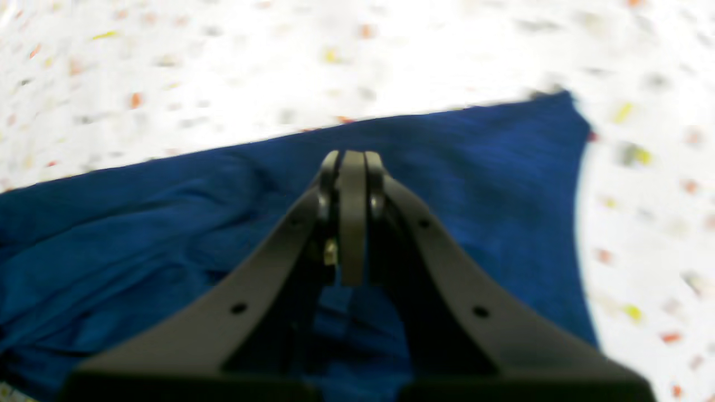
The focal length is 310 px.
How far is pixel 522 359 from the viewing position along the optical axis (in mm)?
49

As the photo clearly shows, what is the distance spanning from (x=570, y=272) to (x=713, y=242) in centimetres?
6.9

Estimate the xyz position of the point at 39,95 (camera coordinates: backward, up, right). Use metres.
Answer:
(-0.236, 0.084, -0.250)

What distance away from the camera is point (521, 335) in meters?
0.053

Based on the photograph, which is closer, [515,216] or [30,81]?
[515,216]

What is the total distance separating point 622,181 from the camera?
0.521ft

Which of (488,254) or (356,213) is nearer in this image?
(356,213)

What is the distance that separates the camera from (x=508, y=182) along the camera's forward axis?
16.2 cm

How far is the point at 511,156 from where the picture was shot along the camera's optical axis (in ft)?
0.525

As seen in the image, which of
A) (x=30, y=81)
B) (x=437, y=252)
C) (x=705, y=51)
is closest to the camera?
(x=437, y=252)

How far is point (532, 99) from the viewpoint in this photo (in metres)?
0.164

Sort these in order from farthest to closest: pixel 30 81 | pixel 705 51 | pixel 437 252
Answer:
pixel 30 81, pixel 705 51, pixel 437 252

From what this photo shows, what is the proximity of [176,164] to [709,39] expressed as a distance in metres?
0.309

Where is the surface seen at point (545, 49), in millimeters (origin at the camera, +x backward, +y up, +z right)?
(-163, 81, 100)

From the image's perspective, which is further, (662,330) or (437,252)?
(662,330)

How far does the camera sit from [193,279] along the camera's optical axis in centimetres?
18.1

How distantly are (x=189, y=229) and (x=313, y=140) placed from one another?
91 millimetres

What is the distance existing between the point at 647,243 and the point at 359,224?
0.166m

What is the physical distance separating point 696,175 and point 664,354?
0.313 feet

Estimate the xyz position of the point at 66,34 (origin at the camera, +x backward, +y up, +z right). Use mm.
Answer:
(-227, 126, -221)

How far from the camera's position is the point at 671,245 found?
156mm

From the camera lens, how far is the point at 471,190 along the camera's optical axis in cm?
16.3

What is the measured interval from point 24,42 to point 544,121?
0.378m
